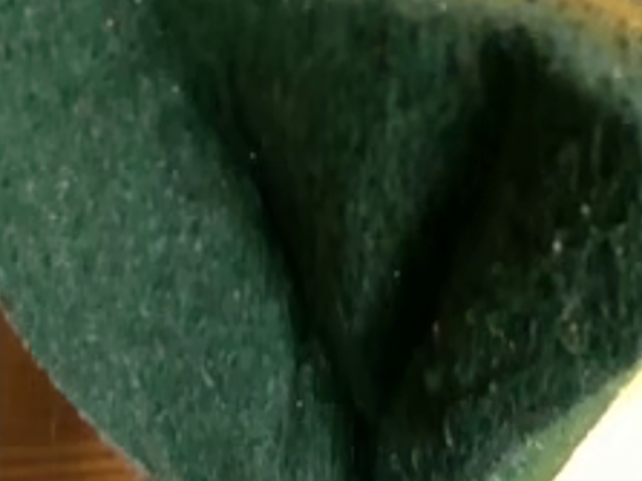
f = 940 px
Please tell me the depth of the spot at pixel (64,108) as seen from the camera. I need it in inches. ~3.5 inches
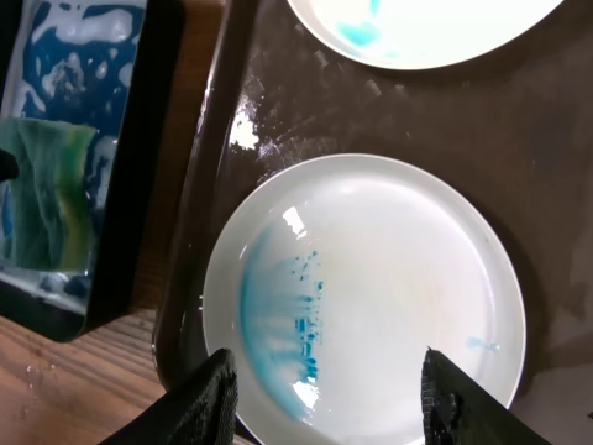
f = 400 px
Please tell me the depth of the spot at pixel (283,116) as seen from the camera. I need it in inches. ~10.5 inches
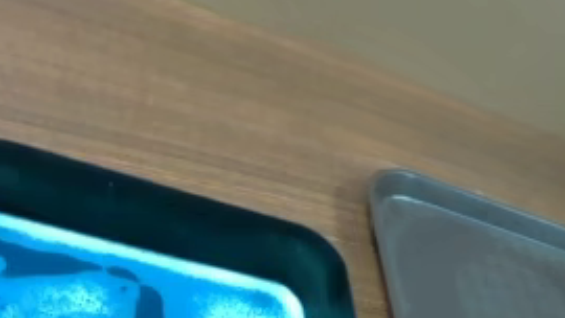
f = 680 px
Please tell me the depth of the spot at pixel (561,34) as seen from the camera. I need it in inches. ~26.4 inches
